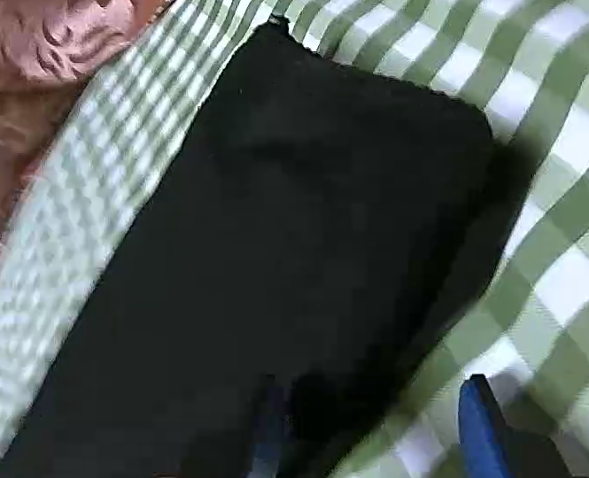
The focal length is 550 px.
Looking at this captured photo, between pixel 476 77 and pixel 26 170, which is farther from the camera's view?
pixel 26 170

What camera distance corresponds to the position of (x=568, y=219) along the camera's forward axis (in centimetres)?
11.7

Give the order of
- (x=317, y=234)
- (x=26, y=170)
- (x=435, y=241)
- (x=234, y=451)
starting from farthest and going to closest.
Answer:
1. (x=26, y=170)
2. (x=317, y=234)
3. (x=435, y=241)
4. (x=234, y=451)

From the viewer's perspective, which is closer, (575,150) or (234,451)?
(234,451)

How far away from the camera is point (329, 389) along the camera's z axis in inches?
5.29

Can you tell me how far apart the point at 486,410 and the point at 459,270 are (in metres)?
0.045

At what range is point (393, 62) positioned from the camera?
0.609 ft

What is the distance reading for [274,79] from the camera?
0.171m

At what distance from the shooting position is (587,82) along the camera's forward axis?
0.123m

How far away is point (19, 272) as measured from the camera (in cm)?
45.9

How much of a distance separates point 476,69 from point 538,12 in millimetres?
27

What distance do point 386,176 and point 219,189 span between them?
2.71 inches

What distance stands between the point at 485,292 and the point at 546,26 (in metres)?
0.082

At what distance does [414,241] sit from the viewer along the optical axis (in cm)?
12.9

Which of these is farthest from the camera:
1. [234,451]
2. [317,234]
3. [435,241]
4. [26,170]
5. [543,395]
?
[26,170]

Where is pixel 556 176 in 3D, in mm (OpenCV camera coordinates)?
(64, -16, 123)

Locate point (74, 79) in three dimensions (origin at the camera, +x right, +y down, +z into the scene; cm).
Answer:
(-19.6, -14.0, 43.9)

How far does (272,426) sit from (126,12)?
40.2 centimetres

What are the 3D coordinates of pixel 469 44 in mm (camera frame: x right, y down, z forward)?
(55, -63, 161)

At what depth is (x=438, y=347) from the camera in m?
0.133

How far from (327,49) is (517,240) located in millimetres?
131

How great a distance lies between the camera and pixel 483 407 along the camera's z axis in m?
0.097
